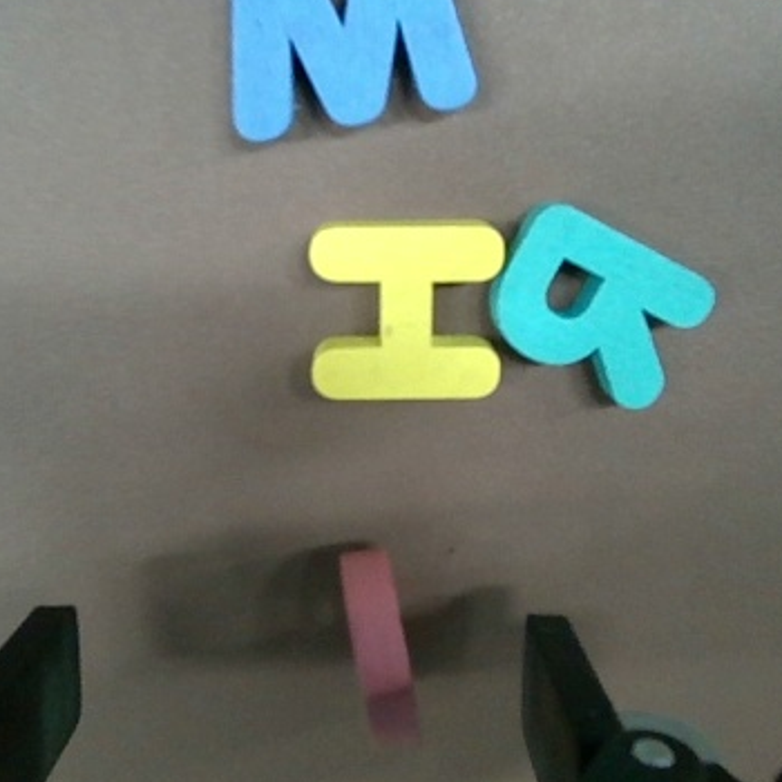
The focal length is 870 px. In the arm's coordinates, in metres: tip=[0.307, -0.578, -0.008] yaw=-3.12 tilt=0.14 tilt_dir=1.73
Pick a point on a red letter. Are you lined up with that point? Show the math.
Red letter: at (376, 642)
Where the gripper would land: (301, 661)
Error right in the picture ~ 0.014 m
Error up in the picture ~ 0.017 m
Picture right, in the arm's axes = (cos(yaw), sin(yaw)) = (cos(-3.12), sin(-3.12)) = (-1.000, -0.022)
Picture up, in the arm's axes = (-sin(yaw), cos(yaw)) = (0.022, -1.000)
Move = error right * picture right + error up * picture up = 0.014 * (-1.000, -0.022) + 0.017 * (0.022, -1.000) = (-0.014, -0.017) m
Target = tip + move = (0.307, -0.578) + (-0.014, -0.017) = (0.293, -0.595) m
Length of the move = sqrt((-0.014)**2 + (-0.017)**2) = 0.022 m
Lined up (within 0.02 m)? 0.022 >= 0.02, so no
